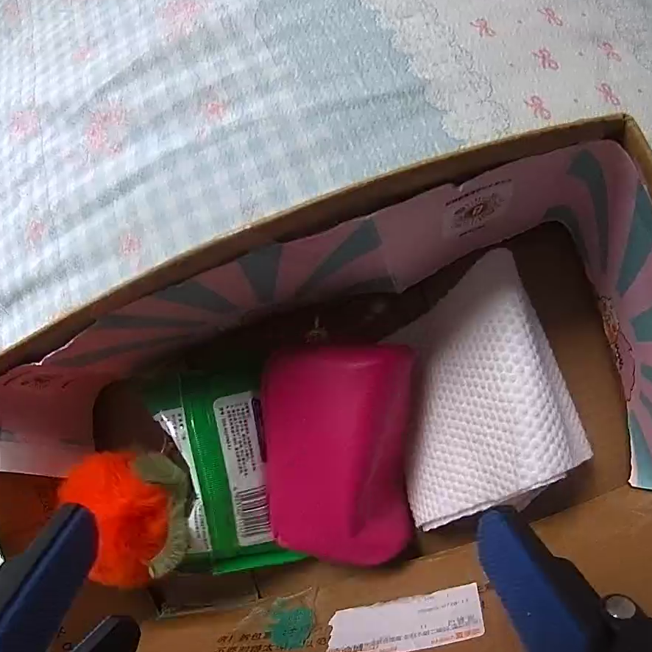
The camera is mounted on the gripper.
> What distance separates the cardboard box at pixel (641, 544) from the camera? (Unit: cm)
Looks like 13.1 centimetres.
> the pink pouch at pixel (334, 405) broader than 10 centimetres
nope
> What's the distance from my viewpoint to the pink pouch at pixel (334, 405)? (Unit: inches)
About 7.3 inches from the camera.
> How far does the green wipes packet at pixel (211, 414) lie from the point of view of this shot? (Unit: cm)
Approximately 21.3 centimetres.
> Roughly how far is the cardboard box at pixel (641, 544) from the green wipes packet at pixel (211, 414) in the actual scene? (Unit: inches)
They're about 8.0 inches apart.
